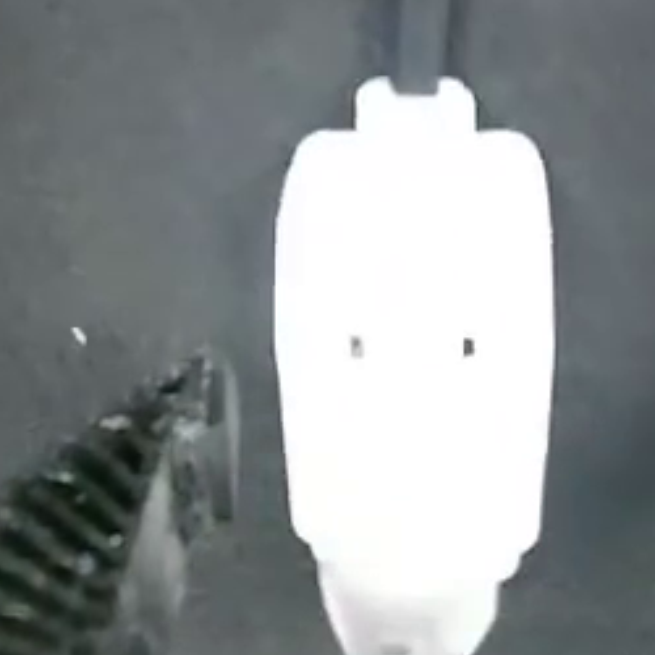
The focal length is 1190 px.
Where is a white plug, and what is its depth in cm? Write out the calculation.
Location: (417, 229)
Opposite edges: (286, 451), (546, 451)
Size in pixels = 546 - 286 = 260 px
True size ~ 3.0 cm
Depth = focal length * true size / size in pixels = 1190 * 3.0 / 260 = 13.7 cm
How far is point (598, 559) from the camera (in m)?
0.166
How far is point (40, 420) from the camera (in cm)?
16.2
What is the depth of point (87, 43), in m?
0.135
